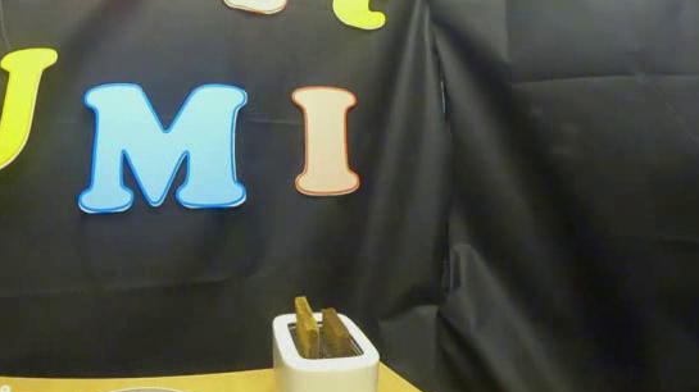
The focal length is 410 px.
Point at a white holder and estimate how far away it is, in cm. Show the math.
Position in the image: (322, 384)
Endpoints: (276, 384), (376, 379)
Size in pixels = √((376 − 276)² + (384 − 379)²) = 100 px
Real size ≈ 12.4 cm
Depth = focal length × real size / size in pixels = 410 × 12.4 / 100 = 50.8 cm
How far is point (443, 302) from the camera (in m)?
1.086
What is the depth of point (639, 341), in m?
0.729
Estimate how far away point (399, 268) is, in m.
1.059
